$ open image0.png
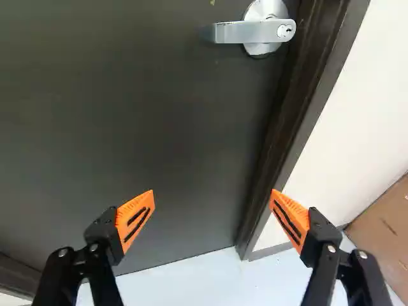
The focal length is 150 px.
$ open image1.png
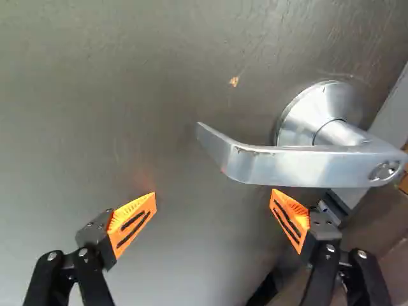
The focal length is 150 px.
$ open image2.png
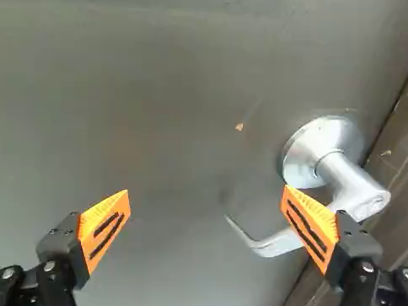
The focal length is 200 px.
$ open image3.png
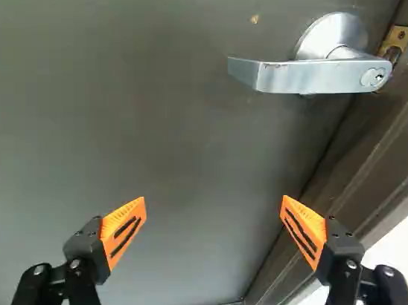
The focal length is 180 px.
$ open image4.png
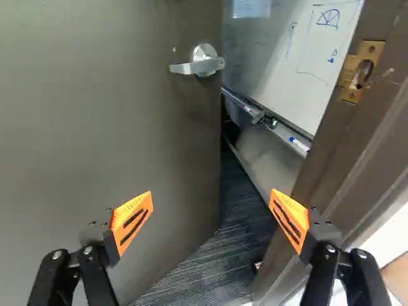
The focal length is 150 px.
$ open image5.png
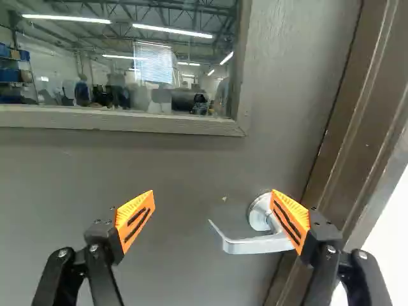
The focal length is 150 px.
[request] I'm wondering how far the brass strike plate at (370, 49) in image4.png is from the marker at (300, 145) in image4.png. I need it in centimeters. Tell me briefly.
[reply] Looks like 57.0 cm.
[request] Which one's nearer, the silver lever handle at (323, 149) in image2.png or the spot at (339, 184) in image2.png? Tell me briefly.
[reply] Should be the spot at (339, 184) in image2.png.
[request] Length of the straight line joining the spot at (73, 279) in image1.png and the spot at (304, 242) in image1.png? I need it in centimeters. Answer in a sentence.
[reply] I get 16.9 cm.
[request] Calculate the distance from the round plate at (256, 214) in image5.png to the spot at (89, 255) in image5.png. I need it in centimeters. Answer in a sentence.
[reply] It's about 25.0 cm.
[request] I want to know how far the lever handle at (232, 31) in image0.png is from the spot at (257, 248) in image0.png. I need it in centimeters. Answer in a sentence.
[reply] The distance is about 91.0 cm.
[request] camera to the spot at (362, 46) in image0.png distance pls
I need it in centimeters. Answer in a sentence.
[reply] I'd say 25.4 cm.
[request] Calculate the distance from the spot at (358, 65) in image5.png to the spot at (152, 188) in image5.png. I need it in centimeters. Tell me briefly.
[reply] About 34.3 cm, straight-line.
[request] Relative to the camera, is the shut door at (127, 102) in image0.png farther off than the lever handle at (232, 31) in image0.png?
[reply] Yep.
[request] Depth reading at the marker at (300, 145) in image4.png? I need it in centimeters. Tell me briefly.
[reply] About 68.2 cm from the camera.
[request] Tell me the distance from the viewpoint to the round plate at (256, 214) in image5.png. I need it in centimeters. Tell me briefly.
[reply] Looks like 28.1 cm.
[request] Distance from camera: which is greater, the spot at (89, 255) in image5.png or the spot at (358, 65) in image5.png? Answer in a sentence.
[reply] The farther one is the spot at (358, 65) in image5.png.
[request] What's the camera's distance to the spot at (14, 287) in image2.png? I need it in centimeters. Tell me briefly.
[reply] Maybe 9.5 cm.
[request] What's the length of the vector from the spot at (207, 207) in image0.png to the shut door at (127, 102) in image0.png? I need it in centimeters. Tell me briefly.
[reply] Somewhere around 44.4 cm.
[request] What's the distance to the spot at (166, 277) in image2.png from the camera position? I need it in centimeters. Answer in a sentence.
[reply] I'd say 29.3 cm.
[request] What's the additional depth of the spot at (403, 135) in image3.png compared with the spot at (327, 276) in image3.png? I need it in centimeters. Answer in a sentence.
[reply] The gap is 7.4 cm.
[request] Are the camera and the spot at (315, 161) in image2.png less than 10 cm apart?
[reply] Nope.
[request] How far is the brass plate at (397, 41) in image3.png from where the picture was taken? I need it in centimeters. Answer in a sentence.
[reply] The depth is 17.3 cm.
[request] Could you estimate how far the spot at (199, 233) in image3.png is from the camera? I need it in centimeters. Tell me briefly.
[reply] 34.3 cm.
